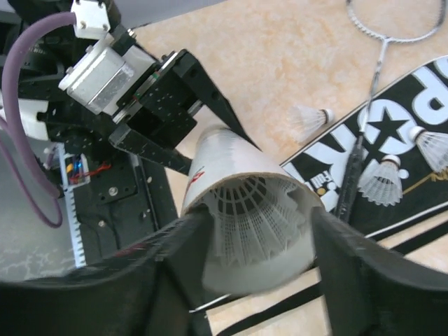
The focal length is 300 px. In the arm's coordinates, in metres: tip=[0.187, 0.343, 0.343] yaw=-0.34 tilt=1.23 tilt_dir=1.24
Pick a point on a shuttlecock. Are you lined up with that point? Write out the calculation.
Shuttlecock: at (252, 213)
Going straight down, the gripper lands at: (258, 224)
Error right in the picture ≈ -0.004 m
Error up in the picture ≈ 0.008 m
Picture right, in the arm's axes = (cos(yaw), sin(yaw)) = (cos(-0.34), sin(-0.34)) = (0.943, -0.333)
Picture up, in the arm's axes = (-sin(yaw), cos(yaw)) = (0.333, 0.943)
Move = error right × picture right + error up × picture up = -0.004 × (0.943, -0.333) + 0.008 × (0.333, 0.943) = (-0.001, 0.009) m
New position = tip + move = (0.187, 0.343) + (-0.001, 0.009) = (0.186, 0.352) m
Distance to move = √((-0.001)² + 0.009²) = 0.009 m
Lined up (within 0.02 m)? 0.009 < 0.02, so yes
